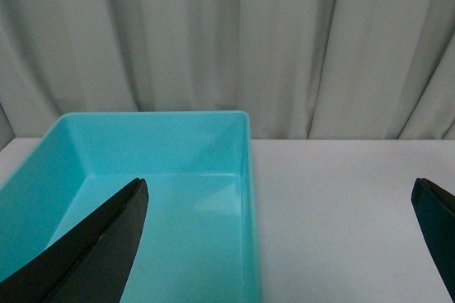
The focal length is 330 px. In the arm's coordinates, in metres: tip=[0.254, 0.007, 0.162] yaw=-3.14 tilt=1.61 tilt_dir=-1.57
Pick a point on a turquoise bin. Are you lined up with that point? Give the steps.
Turquoise bin: pixel (197, 257)
Going straight down, the gripper lands: below the image
Gap right in the image ≈ -0.056 m
Gap up in the image ≈ 0.163 m
Image right, in the arm's axes = (cos(yaw), sin(yaw)) = (cos(-3.14), sin(-3.14)) = (-1.000, -0.002)
Image up, in the arm's axes = (-sin(yaw), cos(yaw)) = (0.002, -1.000)
Move = gap right × image right + gap up × image up = -0.056 × (-1.000, -0.002) + 0.163 × (0.002, -1.000) = (0.056, -0.163) m
Goal = tip + move = (0.254, 0.007) + (0.056, -0.163) = (0.310, -0.156) m
Distance to move = √(0.056² + (-0.163)²) = 0.172 m
Lined up (within 0.02 m)? 0.172 ≥ 0.02, so no
